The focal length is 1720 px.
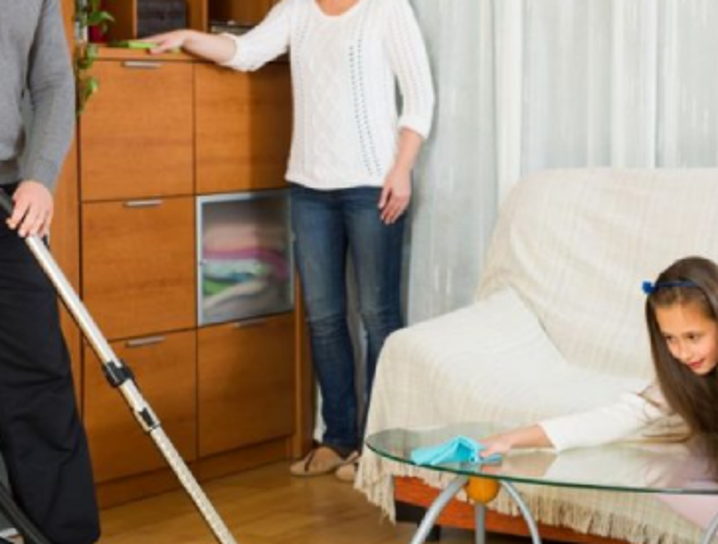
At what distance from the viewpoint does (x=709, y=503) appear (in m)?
3.38

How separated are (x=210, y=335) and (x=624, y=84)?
1311 mm

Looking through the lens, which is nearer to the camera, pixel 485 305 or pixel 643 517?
pixel 643 517

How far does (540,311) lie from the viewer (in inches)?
167

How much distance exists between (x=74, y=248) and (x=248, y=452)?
963 mm

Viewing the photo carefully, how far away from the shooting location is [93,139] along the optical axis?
4.34 meters

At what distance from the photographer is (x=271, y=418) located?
4.99 metres

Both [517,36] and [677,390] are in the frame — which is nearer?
[677,390]

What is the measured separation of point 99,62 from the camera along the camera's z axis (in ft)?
14.2

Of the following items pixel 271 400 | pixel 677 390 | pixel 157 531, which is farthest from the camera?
pixel 271 400

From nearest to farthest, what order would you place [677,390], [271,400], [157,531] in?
[677,390] < [157,531] < [271,400]

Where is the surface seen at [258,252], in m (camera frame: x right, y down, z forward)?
(-0.29, -0.06, 4.93)

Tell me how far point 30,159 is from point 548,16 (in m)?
1.65

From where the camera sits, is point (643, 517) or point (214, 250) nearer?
point (643, 517)

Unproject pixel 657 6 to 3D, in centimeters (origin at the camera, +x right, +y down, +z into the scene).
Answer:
(77, -68, 442)

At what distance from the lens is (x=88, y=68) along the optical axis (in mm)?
4262

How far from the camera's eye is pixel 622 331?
161 inches

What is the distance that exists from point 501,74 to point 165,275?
1.07 m

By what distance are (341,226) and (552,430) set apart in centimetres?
178

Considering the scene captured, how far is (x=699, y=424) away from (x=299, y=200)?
72.2 inches

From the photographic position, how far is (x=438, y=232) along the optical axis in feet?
15.9

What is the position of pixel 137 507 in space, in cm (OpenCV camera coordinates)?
(-58, 61, 448)

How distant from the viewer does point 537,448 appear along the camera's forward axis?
10.0 ft
